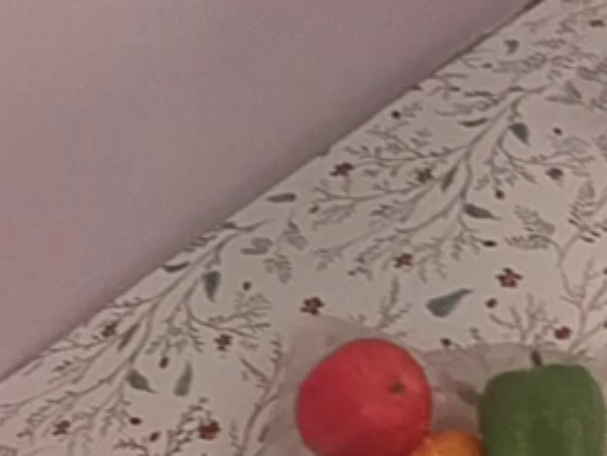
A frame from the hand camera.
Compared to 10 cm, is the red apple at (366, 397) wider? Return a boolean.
false
